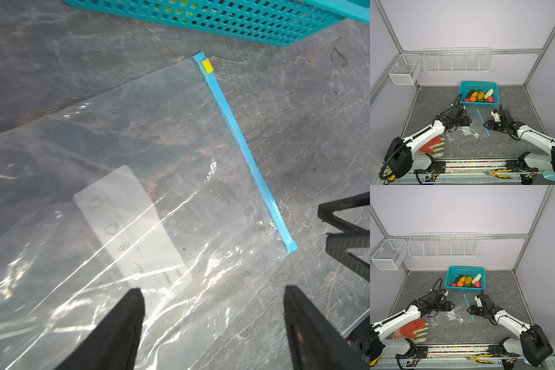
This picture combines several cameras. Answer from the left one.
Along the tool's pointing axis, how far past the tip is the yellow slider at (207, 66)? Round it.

22 cm

